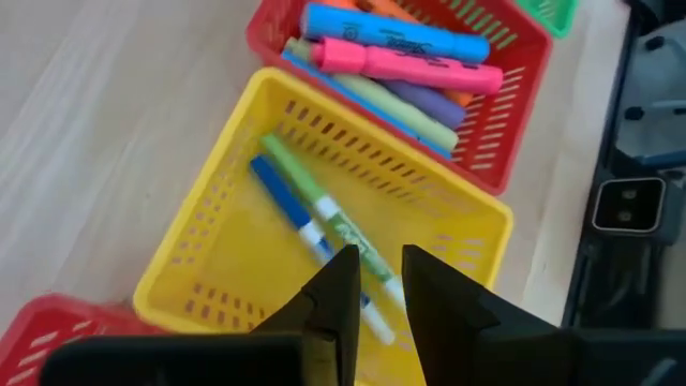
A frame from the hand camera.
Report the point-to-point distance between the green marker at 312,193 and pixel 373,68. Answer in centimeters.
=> 7.5
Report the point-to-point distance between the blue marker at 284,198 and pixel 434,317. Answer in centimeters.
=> 12.5
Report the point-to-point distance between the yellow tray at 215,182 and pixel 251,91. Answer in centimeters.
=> 4.1
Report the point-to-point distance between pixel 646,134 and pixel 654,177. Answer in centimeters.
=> 174.9
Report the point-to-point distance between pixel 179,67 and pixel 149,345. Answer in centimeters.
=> 19.5
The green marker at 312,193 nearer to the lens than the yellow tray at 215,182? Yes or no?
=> no
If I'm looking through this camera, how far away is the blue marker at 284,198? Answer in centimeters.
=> 18.7
